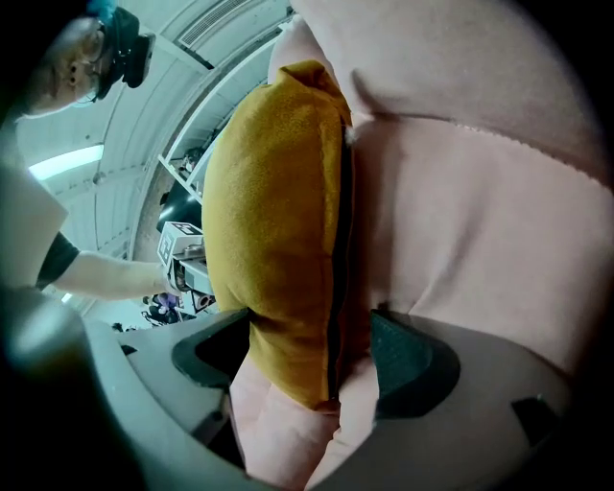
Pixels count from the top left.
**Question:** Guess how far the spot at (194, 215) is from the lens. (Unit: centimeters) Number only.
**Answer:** 182.9

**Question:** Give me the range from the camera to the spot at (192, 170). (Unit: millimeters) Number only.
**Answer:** 1249

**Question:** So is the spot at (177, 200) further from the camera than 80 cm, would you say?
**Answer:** yes

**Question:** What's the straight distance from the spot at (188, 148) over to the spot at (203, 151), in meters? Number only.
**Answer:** 0.326

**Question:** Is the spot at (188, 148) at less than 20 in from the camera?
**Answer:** no

